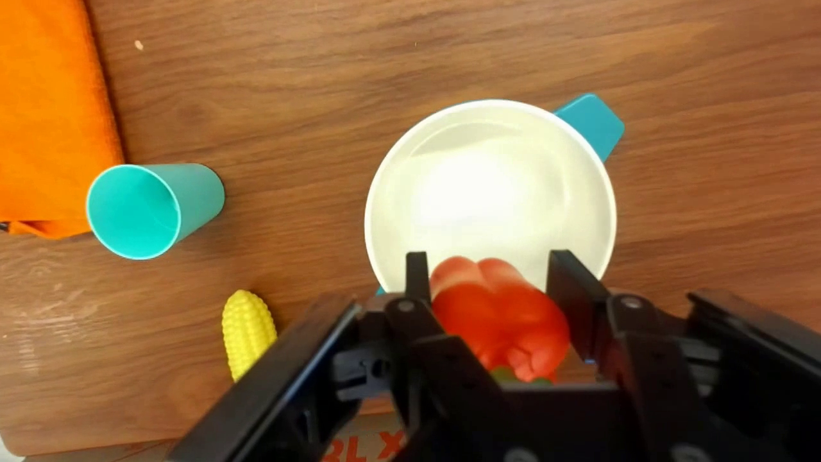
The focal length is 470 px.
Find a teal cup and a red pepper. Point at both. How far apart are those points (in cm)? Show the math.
Teal cup: at (149, 201), depth ~ 27.8 cm
Red pepper: at (494, 310), depth ~ 14.6 cm
Difference across the image ~ 18.6 cm
Depth difference = 27.8 - 14.6 = 13.2 cm
Straight-line distance = sqrt(difference across the image**2 + depth difference**2) = sqrt(18.6**2 + 13.2**2) = 22.8 cm
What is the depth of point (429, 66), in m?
0.277
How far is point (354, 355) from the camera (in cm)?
11.4
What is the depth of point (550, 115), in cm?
21.8
